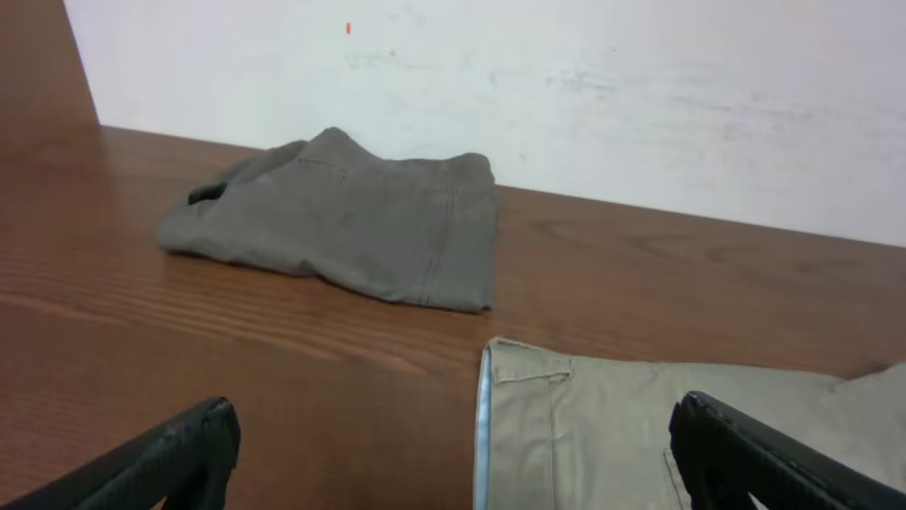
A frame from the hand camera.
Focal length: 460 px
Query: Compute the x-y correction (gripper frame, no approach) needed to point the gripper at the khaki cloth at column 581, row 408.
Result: It's 8.5 cm to the right and 16.0 cm down in the gripper's frame.
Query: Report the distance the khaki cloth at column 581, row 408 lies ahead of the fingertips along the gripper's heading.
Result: Approximately 16.5 cm.
